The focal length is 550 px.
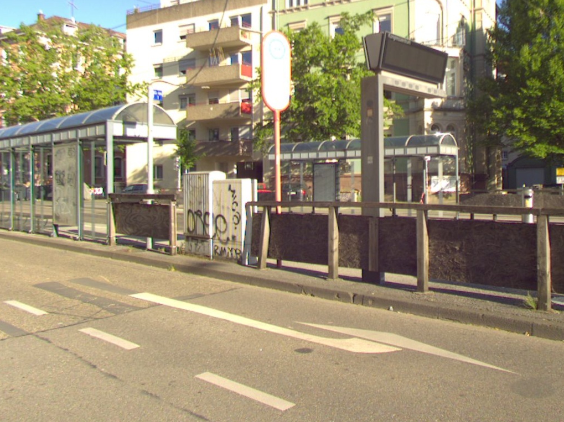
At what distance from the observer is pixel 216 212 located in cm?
936

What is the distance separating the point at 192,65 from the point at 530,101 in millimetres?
26289

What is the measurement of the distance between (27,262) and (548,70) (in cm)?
2582

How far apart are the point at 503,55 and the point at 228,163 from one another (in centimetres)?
2152

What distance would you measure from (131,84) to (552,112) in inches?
1358

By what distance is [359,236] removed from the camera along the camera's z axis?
7.13 meters

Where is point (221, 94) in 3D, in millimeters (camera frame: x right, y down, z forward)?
(-4637, -8838, 42976)

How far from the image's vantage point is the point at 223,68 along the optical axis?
134ft

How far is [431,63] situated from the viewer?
301 inches

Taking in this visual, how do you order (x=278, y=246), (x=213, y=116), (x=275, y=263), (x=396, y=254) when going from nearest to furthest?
(x=396, y=254) < (x=278, y=246) < (x=275, y=263) < (x=213, y=116)

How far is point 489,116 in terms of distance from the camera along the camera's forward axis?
31.3m

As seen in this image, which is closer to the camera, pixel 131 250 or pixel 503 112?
pixel 131 250

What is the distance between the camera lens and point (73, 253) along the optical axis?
38.8ft

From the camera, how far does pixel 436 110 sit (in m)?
33.4

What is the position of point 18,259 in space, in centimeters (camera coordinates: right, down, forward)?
(-495, 88, 1108)

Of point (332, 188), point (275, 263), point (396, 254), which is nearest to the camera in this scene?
point (396, 254)

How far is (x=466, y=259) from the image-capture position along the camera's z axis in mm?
5994

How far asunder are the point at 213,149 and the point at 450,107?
58.0 feet

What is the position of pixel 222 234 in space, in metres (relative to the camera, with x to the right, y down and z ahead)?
(-0.95, 0.36, 9.24)

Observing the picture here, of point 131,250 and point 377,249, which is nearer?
point 377,249

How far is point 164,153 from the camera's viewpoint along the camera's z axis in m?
46.5

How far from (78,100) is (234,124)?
15806 millimetres
